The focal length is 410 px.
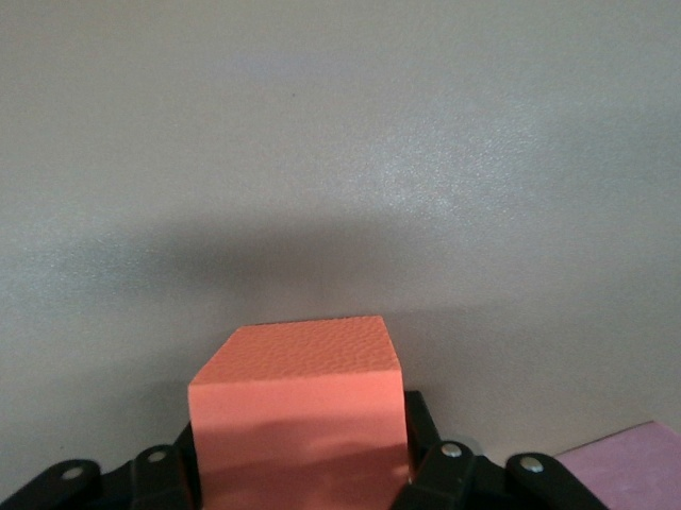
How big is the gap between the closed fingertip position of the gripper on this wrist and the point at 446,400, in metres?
0.054

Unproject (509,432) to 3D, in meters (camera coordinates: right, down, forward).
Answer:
(0.070, 0.074, 0.172)

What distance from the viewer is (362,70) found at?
160 mm

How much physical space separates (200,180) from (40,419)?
124 millimetres

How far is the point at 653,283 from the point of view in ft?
0.542

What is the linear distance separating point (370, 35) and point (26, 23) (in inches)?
5.30

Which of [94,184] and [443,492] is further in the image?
[94,184]

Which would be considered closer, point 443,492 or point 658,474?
point 443,492

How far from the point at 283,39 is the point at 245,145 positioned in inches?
1.70

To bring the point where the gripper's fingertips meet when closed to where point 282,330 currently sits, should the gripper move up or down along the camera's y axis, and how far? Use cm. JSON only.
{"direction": "up", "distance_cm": 3.1}

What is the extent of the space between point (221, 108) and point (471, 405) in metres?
0.158

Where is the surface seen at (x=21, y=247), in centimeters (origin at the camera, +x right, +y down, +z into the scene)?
(-13.2, -0.4, 16.8)

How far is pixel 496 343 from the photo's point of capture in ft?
0.553

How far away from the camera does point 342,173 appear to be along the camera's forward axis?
0.536 feet

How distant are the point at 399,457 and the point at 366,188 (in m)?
0.097

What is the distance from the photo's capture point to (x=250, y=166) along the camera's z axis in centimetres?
16.4

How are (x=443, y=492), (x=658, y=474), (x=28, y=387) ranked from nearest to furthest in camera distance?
1. (x=443, y=492)
2. (x=658, y=474)
3. (x=28, y=387)

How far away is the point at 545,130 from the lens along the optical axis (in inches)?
6.32

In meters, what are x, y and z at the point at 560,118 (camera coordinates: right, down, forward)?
(0.085, -0.054, 0.160)

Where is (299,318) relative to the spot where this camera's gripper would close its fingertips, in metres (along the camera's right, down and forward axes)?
(-0.007, -0.035, 0.005)

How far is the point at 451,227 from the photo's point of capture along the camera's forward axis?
0.165 metres

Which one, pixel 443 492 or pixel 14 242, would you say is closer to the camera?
pixel 443 492

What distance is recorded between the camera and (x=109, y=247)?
0.167m

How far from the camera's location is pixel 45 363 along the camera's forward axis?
0.172m

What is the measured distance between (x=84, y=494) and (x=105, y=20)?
0.165 m

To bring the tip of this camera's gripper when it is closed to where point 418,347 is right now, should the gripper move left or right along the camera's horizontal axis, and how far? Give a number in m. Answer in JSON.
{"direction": "right", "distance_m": 0.042}

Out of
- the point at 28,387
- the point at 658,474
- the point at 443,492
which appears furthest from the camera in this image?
the point at 28,387
